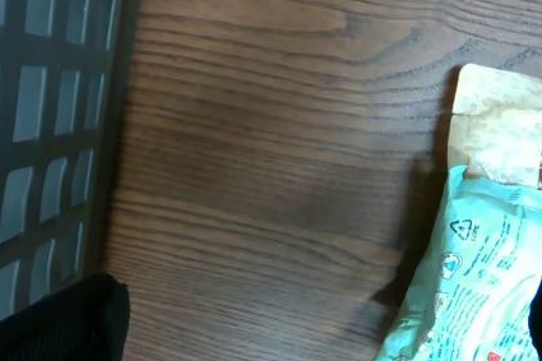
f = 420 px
With respect to the fingers, the teal packet seen at (504, 244) is located on the right.
Along the camera's viewing axis, the teal packet seen at (504, 244) is 18.0 cm out.
